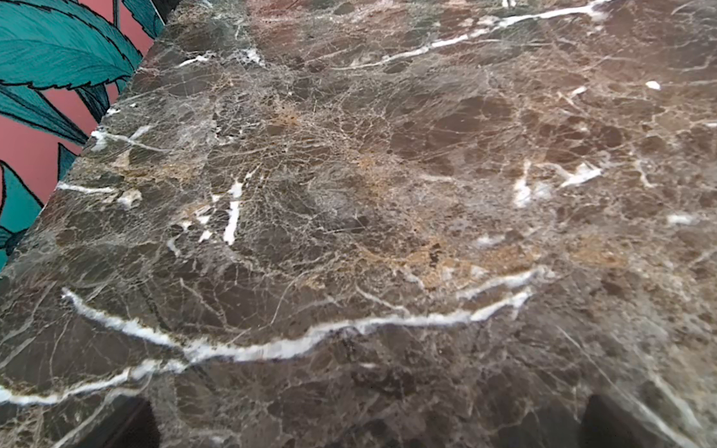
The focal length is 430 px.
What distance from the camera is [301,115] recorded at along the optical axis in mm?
269

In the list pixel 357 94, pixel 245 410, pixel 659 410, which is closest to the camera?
pixel 659 410

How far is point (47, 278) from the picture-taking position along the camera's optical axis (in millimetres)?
238

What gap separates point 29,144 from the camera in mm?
317

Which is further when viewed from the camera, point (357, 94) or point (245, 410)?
point (357, 94)

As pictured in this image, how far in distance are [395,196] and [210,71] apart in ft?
0.605

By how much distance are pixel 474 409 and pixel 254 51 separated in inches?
10.62

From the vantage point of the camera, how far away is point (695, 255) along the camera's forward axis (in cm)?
17.6

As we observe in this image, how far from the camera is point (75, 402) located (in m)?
0.197

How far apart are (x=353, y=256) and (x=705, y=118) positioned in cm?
18.4

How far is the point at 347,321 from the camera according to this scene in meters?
0.191

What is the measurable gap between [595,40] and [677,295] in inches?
6.07

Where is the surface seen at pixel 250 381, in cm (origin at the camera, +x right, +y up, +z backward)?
(-4.4, -5.9, -18.7)

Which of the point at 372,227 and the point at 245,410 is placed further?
the point at 372,227

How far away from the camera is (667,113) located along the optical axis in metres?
0.213

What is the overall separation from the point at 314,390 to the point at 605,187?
154mm

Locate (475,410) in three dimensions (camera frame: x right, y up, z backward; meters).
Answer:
(0.042, -0.061, -0.164)

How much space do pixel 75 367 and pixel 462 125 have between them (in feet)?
0.720

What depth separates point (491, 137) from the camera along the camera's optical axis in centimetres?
22.9

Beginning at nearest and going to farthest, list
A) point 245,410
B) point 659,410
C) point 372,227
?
point 659,410 < point 245,410 < point 372,227

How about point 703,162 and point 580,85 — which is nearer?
point 703,162

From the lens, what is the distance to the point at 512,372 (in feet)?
0.551

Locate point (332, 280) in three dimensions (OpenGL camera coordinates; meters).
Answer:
(-0.012, -0.023, -0.203)
